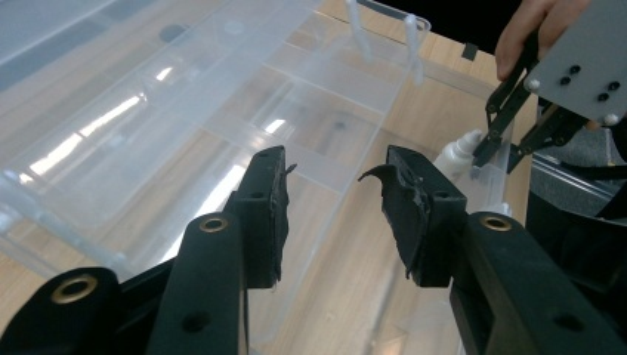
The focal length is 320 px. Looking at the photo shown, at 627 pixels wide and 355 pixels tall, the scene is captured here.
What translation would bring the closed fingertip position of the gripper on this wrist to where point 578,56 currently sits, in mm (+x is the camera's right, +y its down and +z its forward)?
(141, -76, 67)

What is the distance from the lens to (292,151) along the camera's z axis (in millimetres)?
368

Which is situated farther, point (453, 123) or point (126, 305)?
point (453, 123)

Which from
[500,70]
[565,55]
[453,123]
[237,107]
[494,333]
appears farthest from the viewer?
[453,123]

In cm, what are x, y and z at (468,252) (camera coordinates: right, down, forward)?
(3.5, 1.7, 7.1)

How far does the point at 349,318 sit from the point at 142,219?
0.21 meters

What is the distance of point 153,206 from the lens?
313 mm

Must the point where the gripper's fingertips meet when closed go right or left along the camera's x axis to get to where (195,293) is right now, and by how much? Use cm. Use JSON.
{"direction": "left", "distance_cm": 3.0}

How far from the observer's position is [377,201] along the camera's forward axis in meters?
0.34

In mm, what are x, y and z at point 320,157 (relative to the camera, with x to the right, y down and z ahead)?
(8, -23, 368)

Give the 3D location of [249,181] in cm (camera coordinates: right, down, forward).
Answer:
(-1.8, 0.1, 9.1)

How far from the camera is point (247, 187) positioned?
8.7cm

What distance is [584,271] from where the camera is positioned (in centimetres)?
33.3

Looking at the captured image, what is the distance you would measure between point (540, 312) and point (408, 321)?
26.0 cm

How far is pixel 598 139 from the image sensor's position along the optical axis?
1374 millimetres

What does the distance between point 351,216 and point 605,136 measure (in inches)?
64.27

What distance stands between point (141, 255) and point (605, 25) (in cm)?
36.1

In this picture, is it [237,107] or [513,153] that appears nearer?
[513,153]

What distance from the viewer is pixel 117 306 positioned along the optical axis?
0.199ft

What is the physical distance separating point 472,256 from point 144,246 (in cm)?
29.4

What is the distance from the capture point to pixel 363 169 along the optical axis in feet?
1.20

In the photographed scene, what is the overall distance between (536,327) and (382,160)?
1.100 feet

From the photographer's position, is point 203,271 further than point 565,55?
No

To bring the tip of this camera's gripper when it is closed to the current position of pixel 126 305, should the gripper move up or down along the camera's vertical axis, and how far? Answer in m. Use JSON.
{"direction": "down", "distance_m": 0.018}

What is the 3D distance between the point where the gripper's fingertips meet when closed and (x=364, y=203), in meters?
0.23

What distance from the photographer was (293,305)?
27.9 centimetres

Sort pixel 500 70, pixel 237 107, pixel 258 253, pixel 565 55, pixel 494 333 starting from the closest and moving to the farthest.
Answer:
pixel 494 333
pixel 258 253
pixel 565 55
pixel 500 70
pixel 237 107
